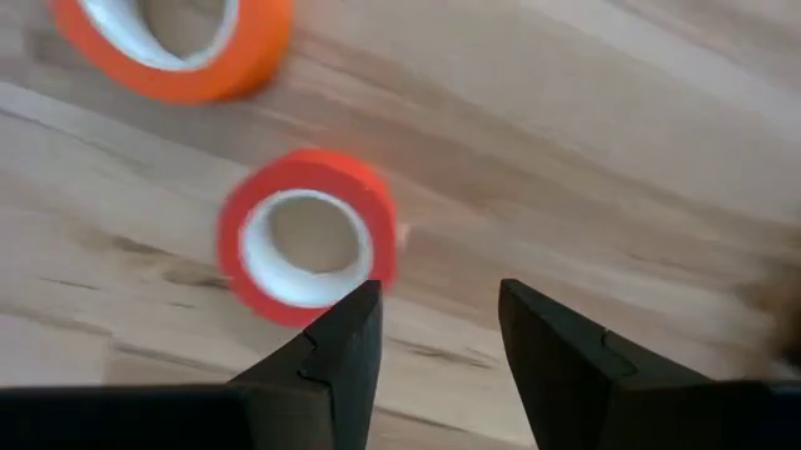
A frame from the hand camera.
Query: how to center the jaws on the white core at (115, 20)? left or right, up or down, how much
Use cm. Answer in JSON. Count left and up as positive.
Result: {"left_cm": 9.6, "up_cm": 7.1}
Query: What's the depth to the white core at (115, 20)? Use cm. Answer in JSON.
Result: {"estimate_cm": 11.8}
